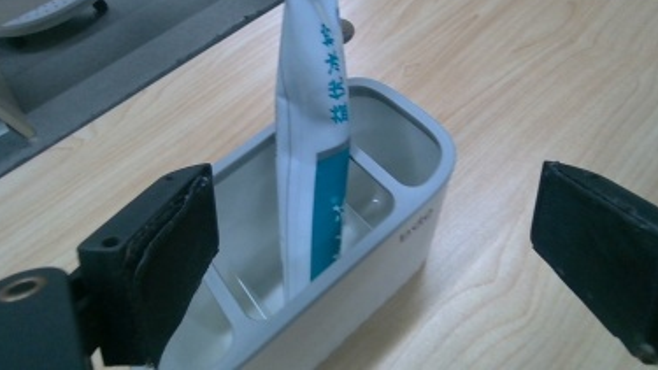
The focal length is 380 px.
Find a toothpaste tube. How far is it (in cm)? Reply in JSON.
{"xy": [314, 125], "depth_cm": 15.5}
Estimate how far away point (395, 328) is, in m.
0.229
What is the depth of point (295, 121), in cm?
15.7
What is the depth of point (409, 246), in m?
0.180
